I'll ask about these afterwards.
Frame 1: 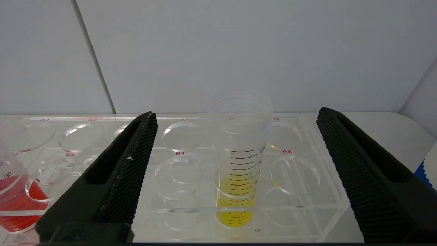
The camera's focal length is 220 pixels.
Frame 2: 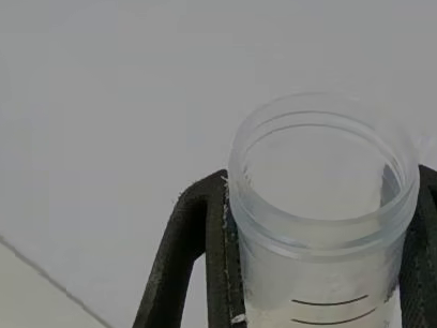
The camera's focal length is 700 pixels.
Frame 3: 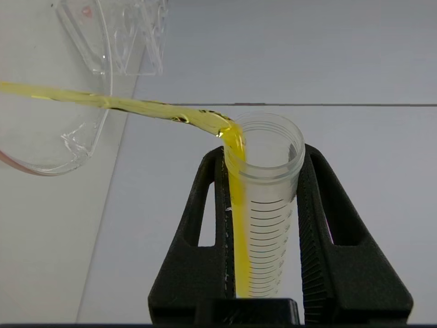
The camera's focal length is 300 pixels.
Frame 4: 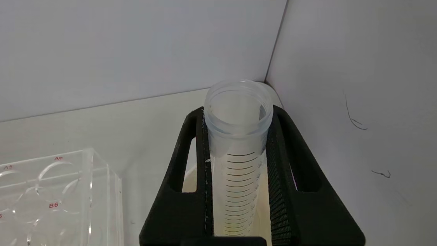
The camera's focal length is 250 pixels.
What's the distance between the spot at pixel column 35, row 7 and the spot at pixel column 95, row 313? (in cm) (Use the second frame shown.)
about 24.3 centimeters
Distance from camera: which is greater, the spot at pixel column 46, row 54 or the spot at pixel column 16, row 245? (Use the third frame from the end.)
the spot at pixel column 16, row 245
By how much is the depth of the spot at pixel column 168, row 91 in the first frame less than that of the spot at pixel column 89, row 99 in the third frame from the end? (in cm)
16.9 centimeters
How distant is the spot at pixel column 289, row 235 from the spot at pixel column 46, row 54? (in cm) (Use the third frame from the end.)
about 37.7 centimeters
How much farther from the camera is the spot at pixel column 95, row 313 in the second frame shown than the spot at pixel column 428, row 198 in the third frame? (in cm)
22.9 centimeters
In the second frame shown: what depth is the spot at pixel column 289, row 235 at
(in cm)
about 10.6 centimeters
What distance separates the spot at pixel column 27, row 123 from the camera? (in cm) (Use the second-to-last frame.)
about 23.6 centimeters
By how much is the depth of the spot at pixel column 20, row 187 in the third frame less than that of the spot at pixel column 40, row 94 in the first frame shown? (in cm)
4.8 centimeters
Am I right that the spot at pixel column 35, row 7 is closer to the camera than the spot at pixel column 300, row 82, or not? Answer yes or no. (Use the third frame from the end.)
no
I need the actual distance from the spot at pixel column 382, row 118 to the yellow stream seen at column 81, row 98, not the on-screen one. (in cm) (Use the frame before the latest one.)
about 36.6 centimeters
